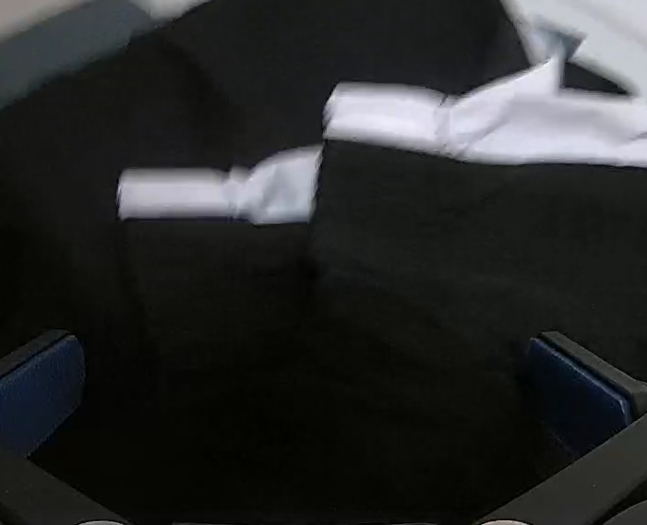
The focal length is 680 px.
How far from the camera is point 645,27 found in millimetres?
440

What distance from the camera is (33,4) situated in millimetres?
321

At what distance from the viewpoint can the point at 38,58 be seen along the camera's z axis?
0.296 m

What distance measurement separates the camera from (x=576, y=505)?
6.6 cm
